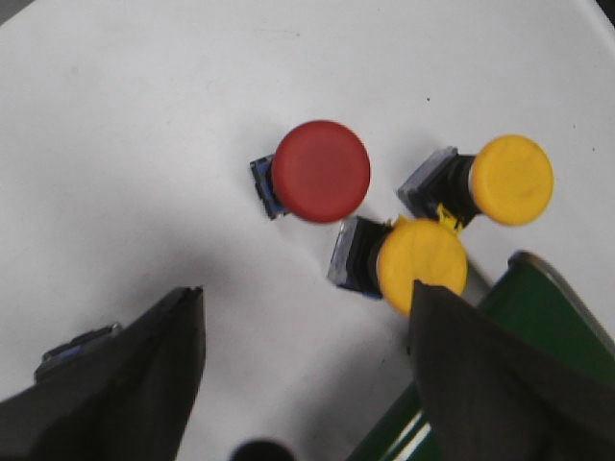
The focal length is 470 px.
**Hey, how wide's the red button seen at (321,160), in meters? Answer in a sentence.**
The estimated width of the red button seen at (321,160) is 0.037 m.

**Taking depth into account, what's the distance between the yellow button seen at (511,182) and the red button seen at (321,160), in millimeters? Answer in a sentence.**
The distance of the yellow button seen at (511,182) from the red button seen at (321,160) is about 85 mm.

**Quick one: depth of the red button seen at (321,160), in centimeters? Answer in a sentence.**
Along the camera's viewing axis, the red button seen at (321,160) is 17.7 cm out.

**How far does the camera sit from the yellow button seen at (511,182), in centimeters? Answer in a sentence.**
The yellow button seen at (511,182) appears at a camera distance of 20.1 cm.

